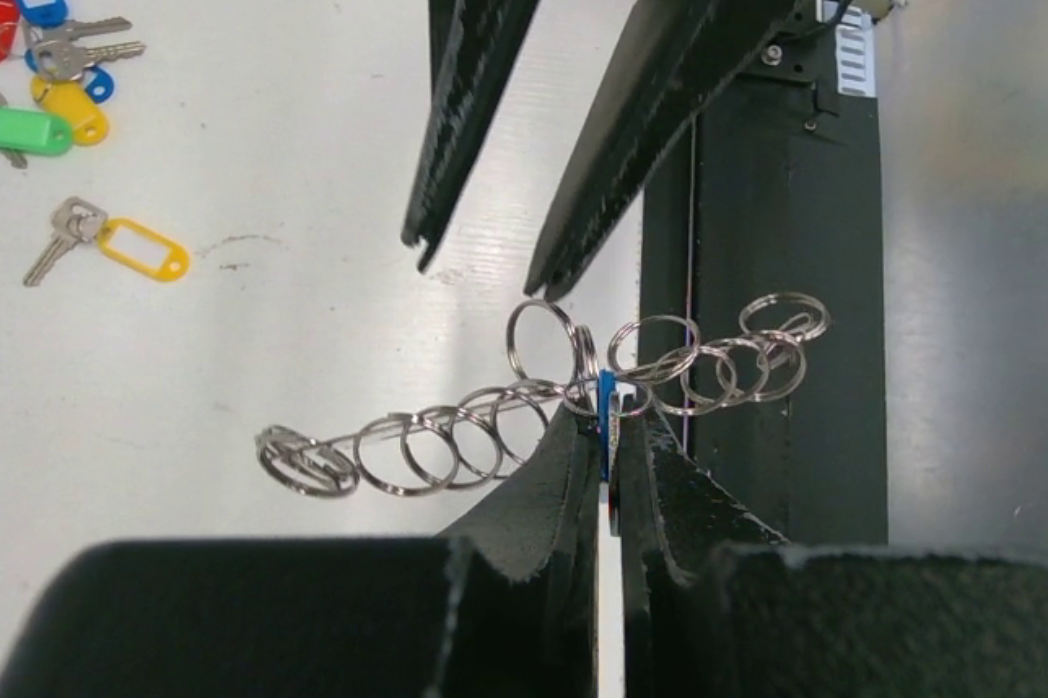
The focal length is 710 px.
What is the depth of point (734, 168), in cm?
46.4
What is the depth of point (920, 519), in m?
0.448
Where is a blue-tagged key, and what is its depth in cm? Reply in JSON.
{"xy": [41, 2], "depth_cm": 38.9}
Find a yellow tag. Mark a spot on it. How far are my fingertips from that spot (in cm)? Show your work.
Where the fingertips would meet: pixel (619, 417), depth ≈ 14.9 cm
Yellow tag: pixel (132, 243), depth ≈ 38.0 cm
Forward = object depth − fingertip depth = 38.0 − 14.9 = 23.1 cm
Right of the fingertips ≈ -26.8 cm
Down from the fingertips ≈ -6.6 cm
Distance = √(forward² + right² + down²) = √(23.1² + (-26.8)² + (-6.6)²) = 36.0 cm
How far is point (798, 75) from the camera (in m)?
0.481
